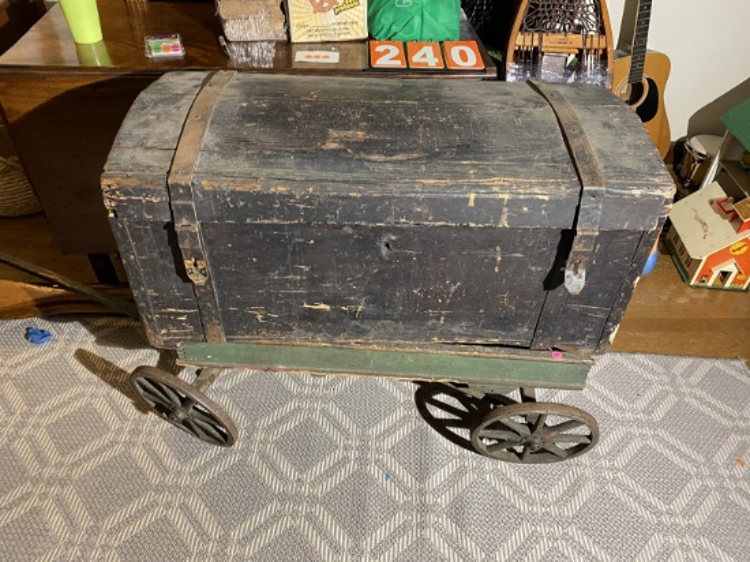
How do the green painted base and the cast iron wheel seen at 535,433 compare in size? Which is bigger?
The green painted base.

Camera distance of the green painted base?
1.82 m.

Measure how far the green painted base seen at 396,364 and the cast iron wheel seen at 535,433 are from each other.
0.32 m.

How far from the camera would you say the cast iron wheel seen at 535,433 is?
1.87 m.

